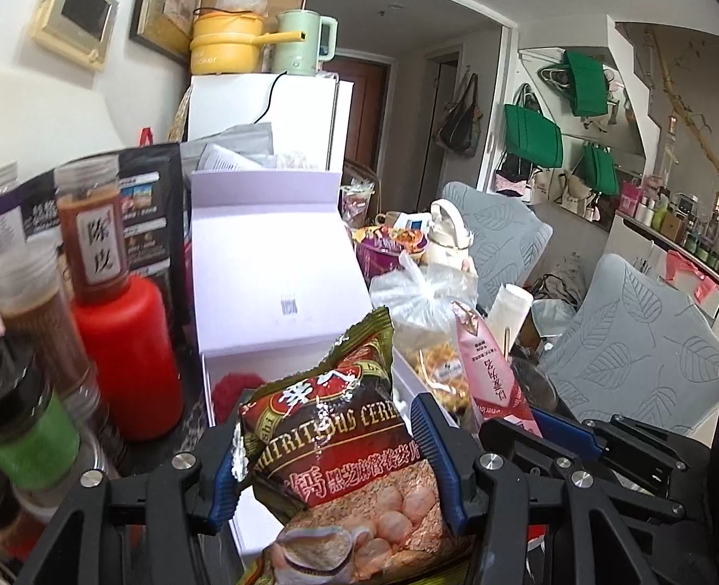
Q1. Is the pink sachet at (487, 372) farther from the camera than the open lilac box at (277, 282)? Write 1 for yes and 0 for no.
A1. 0

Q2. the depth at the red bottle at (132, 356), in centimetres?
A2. About 22.4 centimetres from the camera.

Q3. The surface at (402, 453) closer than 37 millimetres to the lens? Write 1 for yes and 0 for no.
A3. 0

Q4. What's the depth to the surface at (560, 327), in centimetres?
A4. Estimated at 159.4 centimetres.

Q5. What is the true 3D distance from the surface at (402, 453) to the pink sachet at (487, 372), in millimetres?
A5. It's about 97 millimetres.

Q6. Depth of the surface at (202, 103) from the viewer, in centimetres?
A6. 79.4 centimetres or so.

